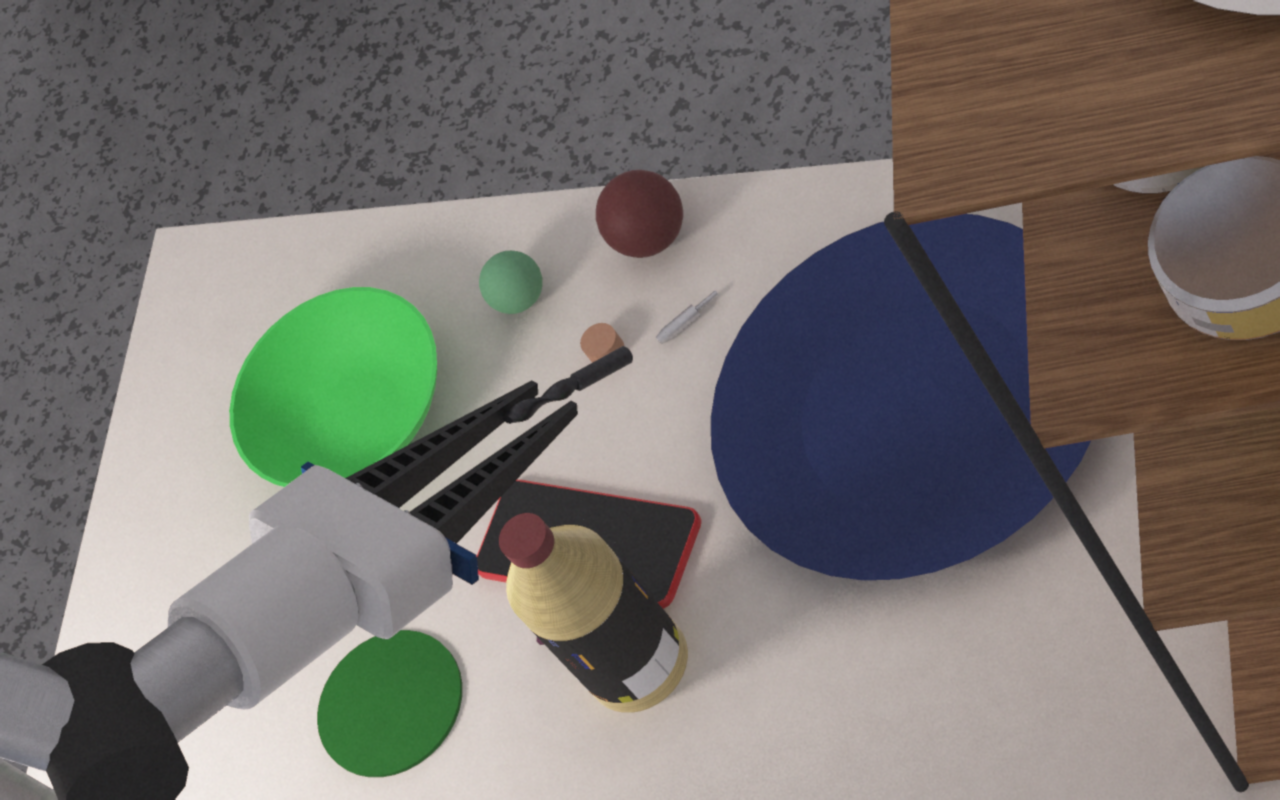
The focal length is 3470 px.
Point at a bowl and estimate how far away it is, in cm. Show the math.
Position in the image: (334, 385)
Edges: (232, 438), (431, 334)
Size in the image = sqrt((431 - 232)^2 + (438 - 334)^2) = 225 px
Physical size ≈ 15.2 cm
Depth = focal length * physical size / size in the image = 3470 * 15.2 / 225 = 234.4 cm
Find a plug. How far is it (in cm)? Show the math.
Position in the image: (683, 320)
Edges: (658, 340), (716, 292)
Size in the image = sqrt((716 - 658)^2 + (340 - 292)^2) = 75 px
Physical size ≈ 5.0 cm
Depth = focal length * physical size / size in the image = 3470 * 5.0 / 75 = 231.3 cm
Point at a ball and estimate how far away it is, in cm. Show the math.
Position in the image: (510, 282)
Edges: (488, 260), (532, 304)
Size in the image = sqrt((532 - 488)^2 + (304 - 260)^2) = 62 px
Physical size ≈ 4.1 cm
Depth = focal length * physical size / size in the image = 3470 * 4.1 / 62 = 229.5 cm
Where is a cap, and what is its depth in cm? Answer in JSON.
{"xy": [600, 341], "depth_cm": 228.5}
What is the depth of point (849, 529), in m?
2.15
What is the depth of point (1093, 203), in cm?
169.7
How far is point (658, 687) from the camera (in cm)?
214.0
